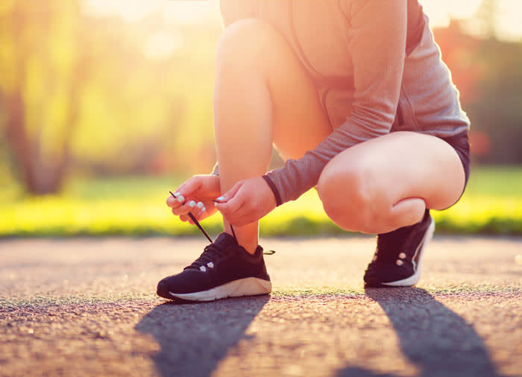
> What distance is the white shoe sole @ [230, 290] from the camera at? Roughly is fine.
6 feet
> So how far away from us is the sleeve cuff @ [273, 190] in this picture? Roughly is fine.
6 feet
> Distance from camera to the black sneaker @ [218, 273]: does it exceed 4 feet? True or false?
True
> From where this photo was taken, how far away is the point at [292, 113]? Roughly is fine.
7 feet
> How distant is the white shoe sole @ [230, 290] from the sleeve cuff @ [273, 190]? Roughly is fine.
1 foot
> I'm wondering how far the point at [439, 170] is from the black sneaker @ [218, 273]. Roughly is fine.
2 feet
